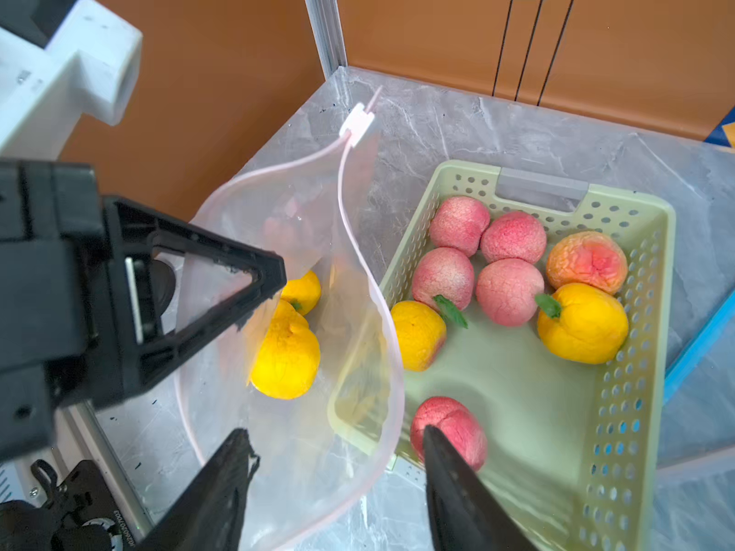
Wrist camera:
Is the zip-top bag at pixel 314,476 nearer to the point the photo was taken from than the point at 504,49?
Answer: yes
